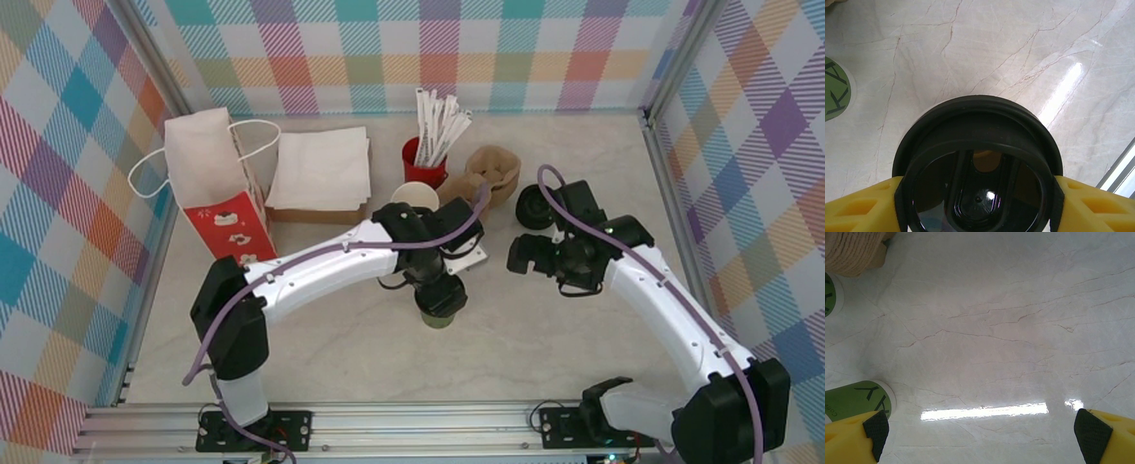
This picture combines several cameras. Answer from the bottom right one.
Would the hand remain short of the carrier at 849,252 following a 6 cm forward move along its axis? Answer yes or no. Yes
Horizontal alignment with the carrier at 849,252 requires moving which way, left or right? For the carrier at 849,252, it's left.
